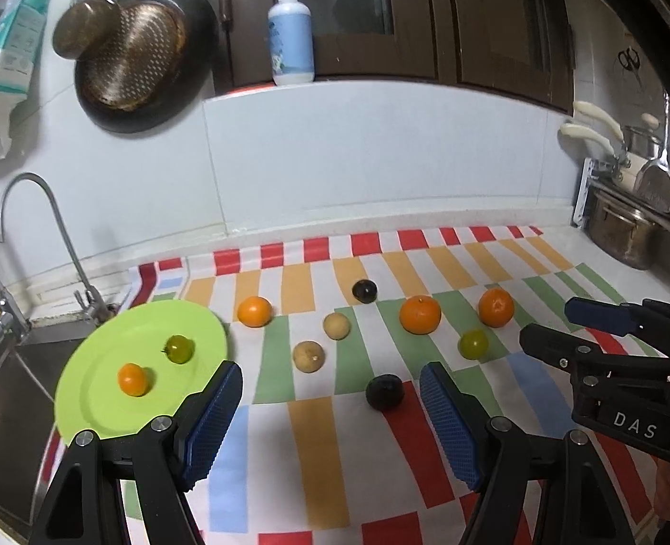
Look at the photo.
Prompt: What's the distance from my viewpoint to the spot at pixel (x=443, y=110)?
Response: About 37.8 centimetres

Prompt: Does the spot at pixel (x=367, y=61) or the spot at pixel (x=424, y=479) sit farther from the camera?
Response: The spot at pixel (x=367, y=61)

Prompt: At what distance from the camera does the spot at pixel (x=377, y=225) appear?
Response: About 44.5 centimetres

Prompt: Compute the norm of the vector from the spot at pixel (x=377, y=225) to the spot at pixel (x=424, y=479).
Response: About 35.9 centimetres

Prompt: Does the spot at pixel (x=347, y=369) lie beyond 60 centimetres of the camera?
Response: No

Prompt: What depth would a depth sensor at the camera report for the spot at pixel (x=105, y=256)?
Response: About 39.1 centimetres

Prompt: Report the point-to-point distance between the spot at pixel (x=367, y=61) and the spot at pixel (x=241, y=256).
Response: About 37.2 centimetres

